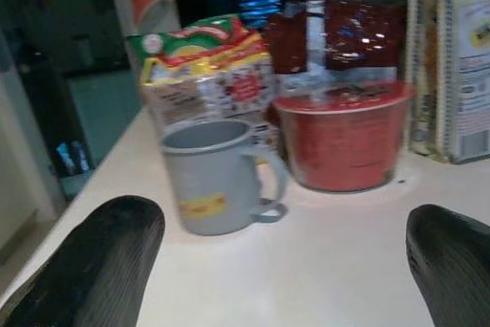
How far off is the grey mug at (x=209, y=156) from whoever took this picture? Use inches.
11.6 in
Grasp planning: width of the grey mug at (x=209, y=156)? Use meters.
0.089 m
